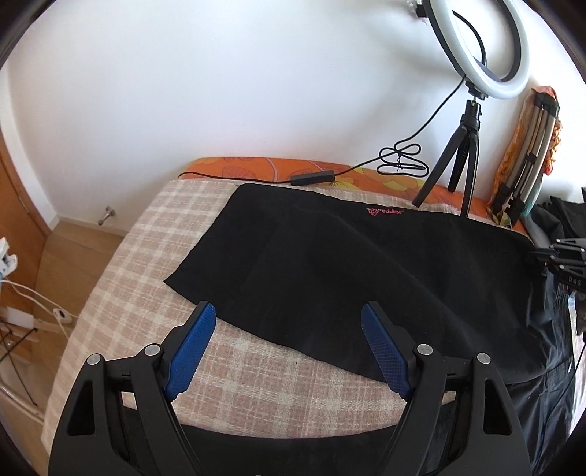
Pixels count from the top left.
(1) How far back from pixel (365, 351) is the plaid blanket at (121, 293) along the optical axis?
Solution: 42 millimeters
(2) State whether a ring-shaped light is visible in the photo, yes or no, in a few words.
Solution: Yes, it is visible.
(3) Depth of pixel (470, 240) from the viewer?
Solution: 245 millimeters
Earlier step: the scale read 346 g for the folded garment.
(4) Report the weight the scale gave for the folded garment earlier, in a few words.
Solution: 346 g
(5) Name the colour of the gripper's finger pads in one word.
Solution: Blue
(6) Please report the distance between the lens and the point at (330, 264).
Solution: 221 millimeters
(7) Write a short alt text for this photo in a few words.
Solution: Robot gripper over dark fabric on plaid cloth
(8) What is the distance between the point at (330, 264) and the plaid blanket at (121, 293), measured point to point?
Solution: 248 millimeters
